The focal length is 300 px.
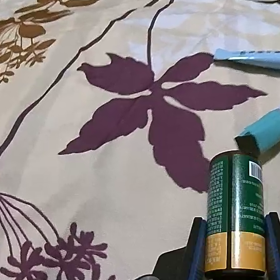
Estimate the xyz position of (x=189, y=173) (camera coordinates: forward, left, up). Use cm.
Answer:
(15.2, -2.5, -1.7)

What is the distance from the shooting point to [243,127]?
166 millimetres

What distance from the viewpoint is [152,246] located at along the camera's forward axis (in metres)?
0.129

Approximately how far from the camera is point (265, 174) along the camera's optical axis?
145 mm

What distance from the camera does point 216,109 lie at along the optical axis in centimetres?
17.8

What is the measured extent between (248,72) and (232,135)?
2.43 inches

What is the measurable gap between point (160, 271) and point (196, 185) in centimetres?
6.6

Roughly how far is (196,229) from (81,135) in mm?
97

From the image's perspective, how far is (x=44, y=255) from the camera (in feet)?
0.434

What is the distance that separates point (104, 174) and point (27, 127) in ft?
0.236

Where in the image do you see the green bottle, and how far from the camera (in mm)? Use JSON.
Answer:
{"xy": [235, 215], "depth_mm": 103}

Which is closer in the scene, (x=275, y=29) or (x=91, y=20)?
(x=275, y=29)

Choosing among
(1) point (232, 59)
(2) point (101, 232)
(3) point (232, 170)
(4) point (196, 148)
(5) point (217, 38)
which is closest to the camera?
(3) point (232, 170)

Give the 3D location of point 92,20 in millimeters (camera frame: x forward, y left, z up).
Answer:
(281, 54, 117)

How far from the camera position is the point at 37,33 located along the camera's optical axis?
28.3 cm

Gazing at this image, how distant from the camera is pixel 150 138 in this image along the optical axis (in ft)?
0.559

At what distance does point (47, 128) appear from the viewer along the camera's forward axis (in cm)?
18.7

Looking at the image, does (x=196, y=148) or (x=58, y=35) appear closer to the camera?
(x=196, y=148)
